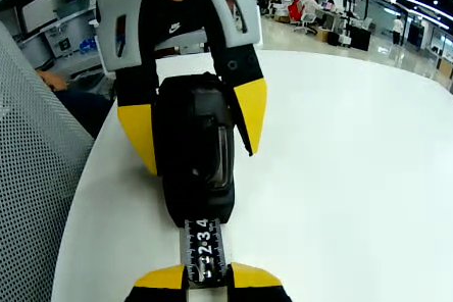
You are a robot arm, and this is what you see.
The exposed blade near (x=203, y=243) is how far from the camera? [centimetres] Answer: 12.7cm.
